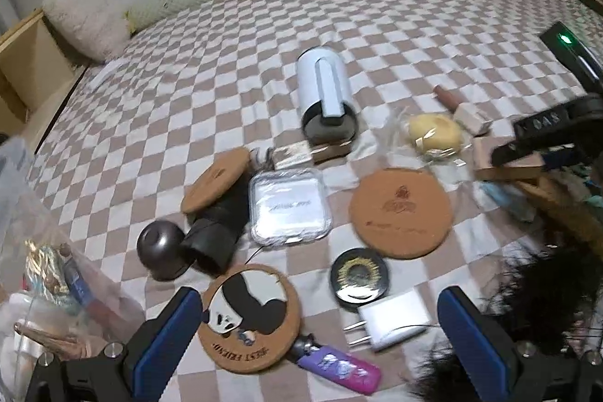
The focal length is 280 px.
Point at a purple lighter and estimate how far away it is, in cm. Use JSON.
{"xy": [340, 366], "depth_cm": 18.5}
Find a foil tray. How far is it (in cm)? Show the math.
Position in the image: (288, 206)
Endpoints: (249, 211), (328, 201)
Apparent size = √((328 − 249)² + (211 − 201)²) = 80 px
Physical size ≈ 7.6 cm
Depth = focal length × physical size ÷ apparent size = 280 × 7.6 ÷ 80 = 26.6 cm
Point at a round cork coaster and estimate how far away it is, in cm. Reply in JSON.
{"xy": [401, 211], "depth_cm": 25.0}
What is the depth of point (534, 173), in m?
0.217
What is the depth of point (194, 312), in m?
0.101
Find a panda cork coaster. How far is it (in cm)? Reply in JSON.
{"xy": [249, 314], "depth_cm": 21.4}
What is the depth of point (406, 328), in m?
0.182
